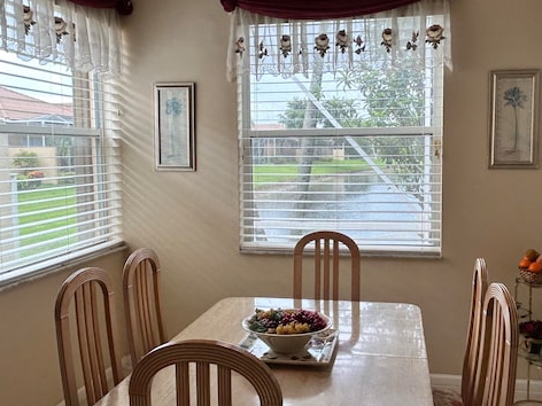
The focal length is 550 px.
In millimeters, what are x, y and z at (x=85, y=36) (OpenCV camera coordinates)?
(-1016, -918, 3090)

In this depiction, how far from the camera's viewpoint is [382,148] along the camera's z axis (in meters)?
3.22

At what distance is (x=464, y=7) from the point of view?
117 inches

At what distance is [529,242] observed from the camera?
3.00m

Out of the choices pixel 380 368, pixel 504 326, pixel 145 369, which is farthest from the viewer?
pixel 380 368

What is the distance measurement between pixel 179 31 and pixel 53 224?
53.2 inches

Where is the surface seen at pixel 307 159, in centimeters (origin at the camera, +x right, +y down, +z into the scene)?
(22, -26, 334)

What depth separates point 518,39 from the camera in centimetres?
292

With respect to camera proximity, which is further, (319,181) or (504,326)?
(319,181)

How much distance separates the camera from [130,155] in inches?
140

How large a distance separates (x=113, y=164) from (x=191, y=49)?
87cm

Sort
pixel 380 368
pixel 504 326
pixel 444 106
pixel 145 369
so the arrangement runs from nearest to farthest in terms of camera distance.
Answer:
pixel 145 369, pixel 504 326, pixel 380 368, pixel 444 106

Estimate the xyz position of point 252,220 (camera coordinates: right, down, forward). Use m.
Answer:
(-0.12, 0.11, 3.46)

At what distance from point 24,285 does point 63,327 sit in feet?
3.97

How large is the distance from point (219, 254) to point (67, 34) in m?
1.50

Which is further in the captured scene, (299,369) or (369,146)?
(369,146)

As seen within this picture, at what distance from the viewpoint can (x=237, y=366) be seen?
3.57ft

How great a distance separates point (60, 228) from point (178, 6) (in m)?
1.48

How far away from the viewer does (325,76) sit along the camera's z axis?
323cm

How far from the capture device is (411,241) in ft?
10.6

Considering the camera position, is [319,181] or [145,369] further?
[319,181]

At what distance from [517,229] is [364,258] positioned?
2.85 ft

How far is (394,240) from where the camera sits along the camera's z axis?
128 inches
